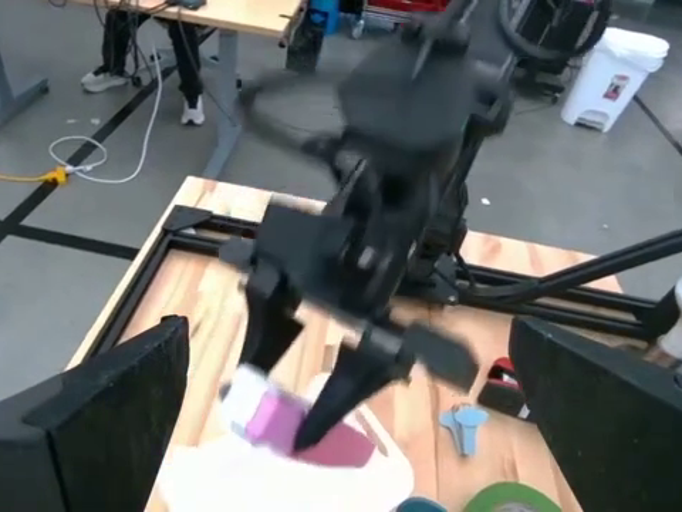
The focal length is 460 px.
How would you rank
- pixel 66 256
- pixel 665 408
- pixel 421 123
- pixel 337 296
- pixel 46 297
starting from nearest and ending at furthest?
1. pixel 665 408
2. pixel 421 123
3. pixel 337 296
4. pixel 46 297
5. pixel 66 256

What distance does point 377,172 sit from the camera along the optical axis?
0.807 ft

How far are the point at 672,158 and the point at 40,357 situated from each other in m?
3.983

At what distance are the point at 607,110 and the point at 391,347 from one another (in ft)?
12.959

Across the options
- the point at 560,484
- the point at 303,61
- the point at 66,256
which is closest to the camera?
the point at 560,484

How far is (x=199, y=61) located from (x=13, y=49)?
158.9 cm

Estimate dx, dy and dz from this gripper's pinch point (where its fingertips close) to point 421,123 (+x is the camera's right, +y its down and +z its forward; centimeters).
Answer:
(3.4, -8.3, 10.9)

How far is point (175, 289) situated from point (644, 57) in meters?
3.735

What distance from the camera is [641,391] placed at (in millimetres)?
72

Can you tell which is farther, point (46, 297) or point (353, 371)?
point (46, 297)

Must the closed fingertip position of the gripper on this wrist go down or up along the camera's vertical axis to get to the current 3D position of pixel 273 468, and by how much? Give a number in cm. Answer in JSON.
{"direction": "down", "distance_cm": 18.7}

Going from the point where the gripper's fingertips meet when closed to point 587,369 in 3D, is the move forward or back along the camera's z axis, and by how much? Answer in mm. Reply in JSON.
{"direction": "back", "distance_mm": 26}

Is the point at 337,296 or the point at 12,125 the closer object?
the point at 337,296

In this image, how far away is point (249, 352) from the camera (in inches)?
11.39

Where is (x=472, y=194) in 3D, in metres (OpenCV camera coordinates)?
(0.714, -0.337, 2.564)

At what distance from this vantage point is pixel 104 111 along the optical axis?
101.75 inches

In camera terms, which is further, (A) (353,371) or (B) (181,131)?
(B) (181,131)

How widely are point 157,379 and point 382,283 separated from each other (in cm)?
19.0

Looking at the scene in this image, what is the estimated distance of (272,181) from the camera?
2341mm

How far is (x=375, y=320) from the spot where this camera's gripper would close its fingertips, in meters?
0.160

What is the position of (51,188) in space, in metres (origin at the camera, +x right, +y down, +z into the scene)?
(-1.322, -0.309, 2.015)

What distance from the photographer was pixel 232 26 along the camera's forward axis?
1717 millimetres

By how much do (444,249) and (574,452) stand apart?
1.826 ft

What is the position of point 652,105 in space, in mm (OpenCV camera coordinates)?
(2620, -1263, 4015)

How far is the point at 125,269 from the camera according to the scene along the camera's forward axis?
173.5 centimetres

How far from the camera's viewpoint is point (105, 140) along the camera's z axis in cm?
238.1

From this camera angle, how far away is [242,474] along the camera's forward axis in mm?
432
